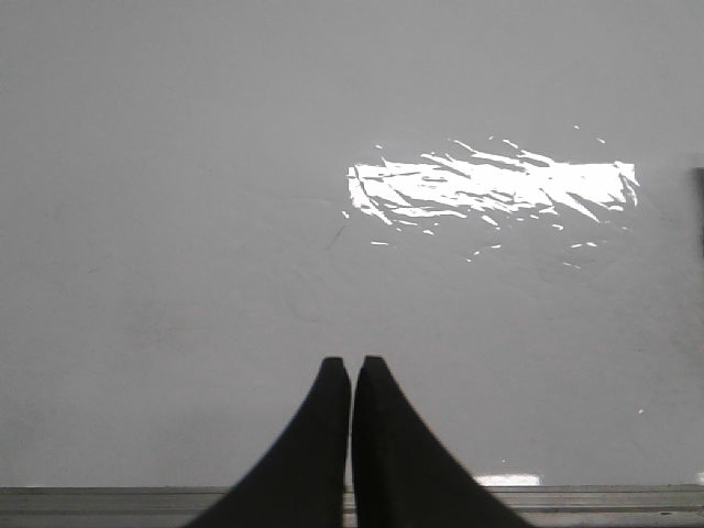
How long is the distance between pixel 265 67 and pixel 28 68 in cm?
13.4

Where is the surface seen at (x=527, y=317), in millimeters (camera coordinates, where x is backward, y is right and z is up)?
(-276, 89, -38)

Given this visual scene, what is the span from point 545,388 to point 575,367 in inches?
0.77

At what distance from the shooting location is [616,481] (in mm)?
250

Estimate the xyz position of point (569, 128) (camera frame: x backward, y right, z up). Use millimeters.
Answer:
(-322, 128, 67)

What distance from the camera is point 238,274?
27.4 cm

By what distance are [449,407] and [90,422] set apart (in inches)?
6.42

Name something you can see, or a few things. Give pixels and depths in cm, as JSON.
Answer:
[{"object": "bare whiteboard", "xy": [164, 176], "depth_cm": 29.3}]

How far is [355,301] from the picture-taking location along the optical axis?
0.896 ft

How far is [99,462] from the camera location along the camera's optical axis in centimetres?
23.8

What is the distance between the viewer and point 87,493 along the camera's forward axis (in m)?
0.24

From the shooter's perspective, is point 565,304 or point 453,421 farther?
point 565,304

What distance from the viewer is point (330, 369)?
0.11 m

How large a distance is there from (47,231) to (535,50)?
0.983 feet

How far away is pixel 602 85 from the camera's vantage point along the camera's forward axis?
0.34m

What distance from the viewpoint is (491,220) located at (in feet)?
0.97

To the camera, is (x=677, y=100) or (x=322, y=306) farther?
(x=677, y=100)

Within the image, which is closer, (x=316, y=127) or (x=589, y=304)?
(x=589, y=304)
